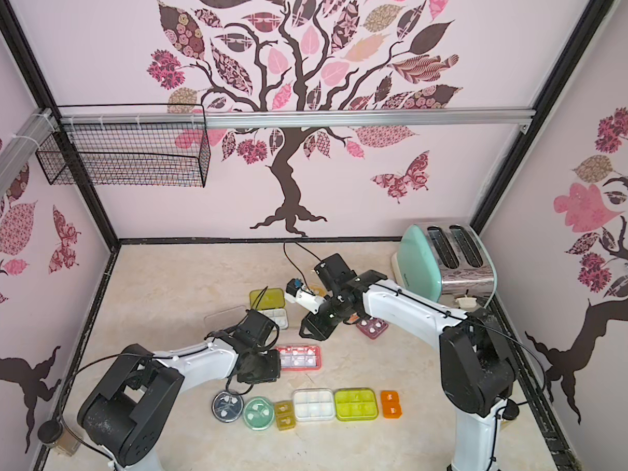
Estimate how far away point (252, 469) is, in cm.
80.5
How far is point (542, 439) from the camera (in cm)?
84.9
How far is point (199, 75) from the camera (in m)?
0.88
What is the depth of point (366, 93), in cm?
92.7
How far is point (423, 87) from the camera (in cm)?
91.3
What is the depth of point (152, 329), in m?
1.02
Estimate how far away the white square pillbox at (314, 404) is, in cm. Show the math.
Opposite edges: (294, 404), (335, 404)
True size ≈ 9.6 cm
Size in the image = 335 - 294 = 41 px
Focal length ≈ 380 px
Depth = focal length × true size / size in the image = 380 × 9.6 / 41 = 89.0 cm
